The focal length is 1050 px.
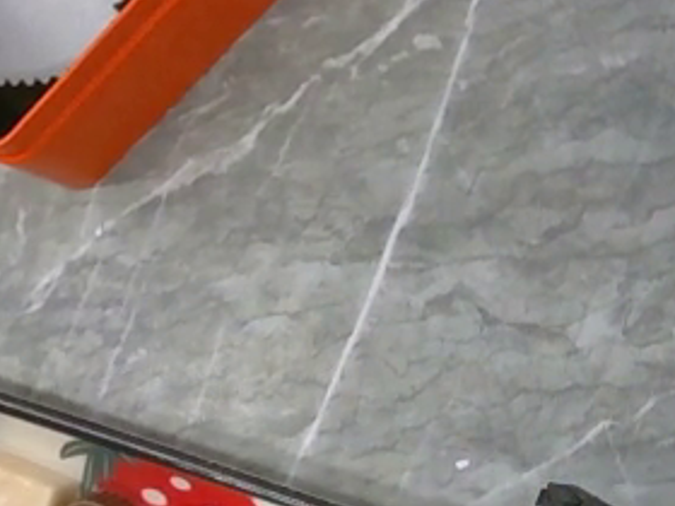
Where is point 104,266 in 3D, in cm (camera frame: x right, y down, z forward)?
(-8.3, 0.5, 36.6)

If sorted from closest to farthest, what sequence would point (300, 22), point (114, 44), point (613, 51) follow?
1. point (114, 44)
2. point (613, 51)
3. point (300, 22)

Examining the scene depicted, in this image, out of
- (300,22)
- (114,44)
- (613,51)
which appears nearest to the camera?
(114,44)

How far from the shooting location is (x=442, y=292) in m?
0.341

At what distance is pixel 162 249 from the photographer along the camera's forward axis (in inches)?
14.26

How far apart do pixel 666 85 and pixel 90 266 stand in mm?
198

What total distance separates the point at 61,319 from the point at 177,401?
5.3 cm

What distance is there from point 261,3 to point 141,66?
0.050 meters

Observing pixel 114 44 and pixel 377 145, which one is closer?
pixel 114 44

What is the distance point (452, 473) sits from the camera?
13.14 inches

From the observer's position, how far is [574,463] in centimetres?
32.7

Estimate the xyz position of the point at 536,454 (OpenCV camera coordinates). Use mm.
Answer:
(62, 64, 330)

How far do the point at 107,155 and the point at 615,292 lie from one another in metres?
0.173

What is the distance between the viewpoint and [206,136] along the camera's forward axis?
0.364 m

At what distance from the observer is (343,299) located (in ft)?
1.140

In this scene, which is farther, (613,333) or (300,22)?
(300,22)

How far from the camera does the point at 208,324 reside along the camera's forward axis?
35.6 centimetres

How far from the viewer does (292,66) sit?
36.0 cm

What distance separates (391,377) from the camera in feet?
1.120

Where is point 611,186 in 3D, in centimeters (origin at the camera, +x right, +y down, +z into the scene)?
(8.4, -2.0, 33.5)

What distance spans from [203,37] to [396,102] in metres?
0.066

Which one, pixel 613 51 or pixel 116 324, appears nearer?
pixel 613 51

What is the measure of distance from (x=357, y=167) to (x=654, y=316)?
0.105m
